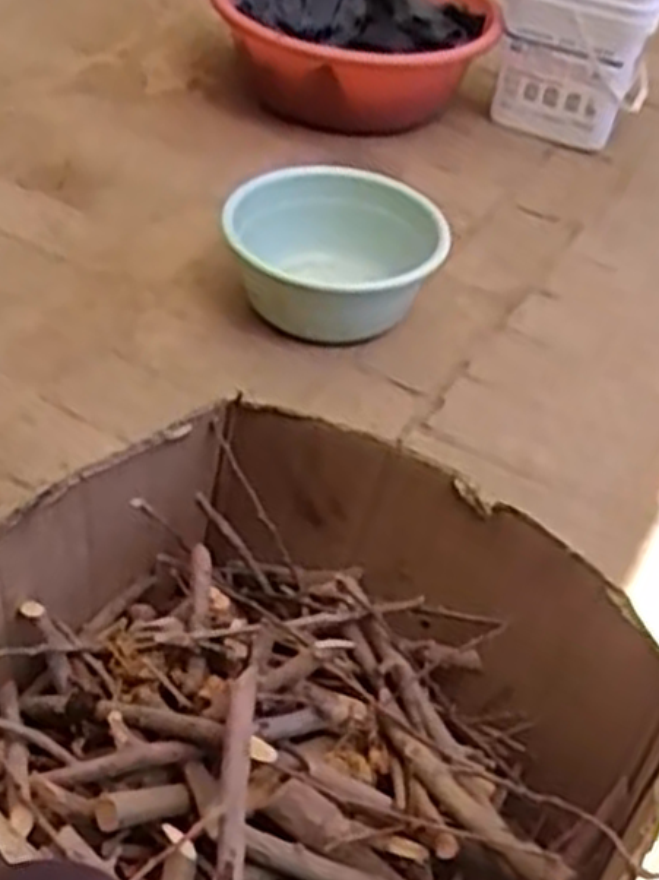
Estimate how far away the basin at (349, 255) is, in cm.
139.1
